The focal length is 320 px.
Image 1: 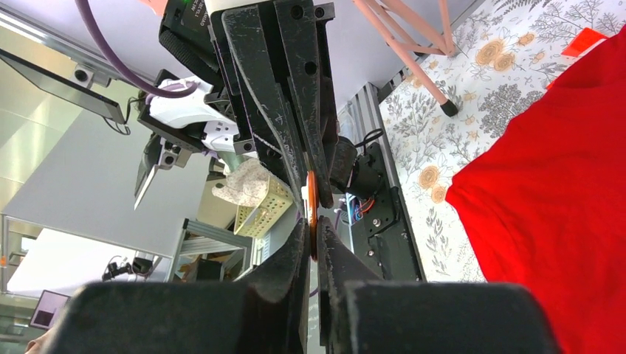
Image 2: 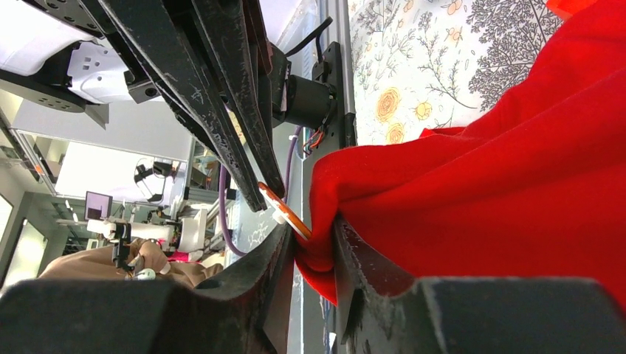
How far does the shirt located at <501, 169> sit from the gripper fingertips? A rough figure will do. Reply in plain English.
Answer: I estimate 9 cm.
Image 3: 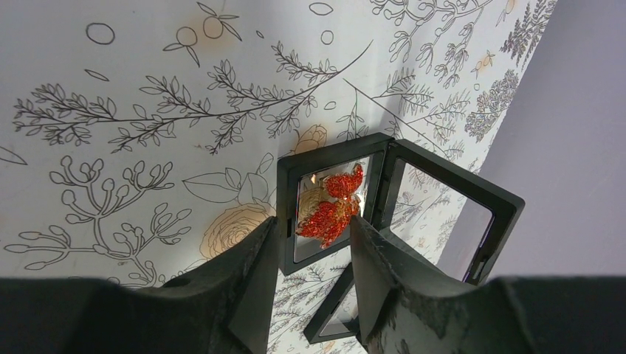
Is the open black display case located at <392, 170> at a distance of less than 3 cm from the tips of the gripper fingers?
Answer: no
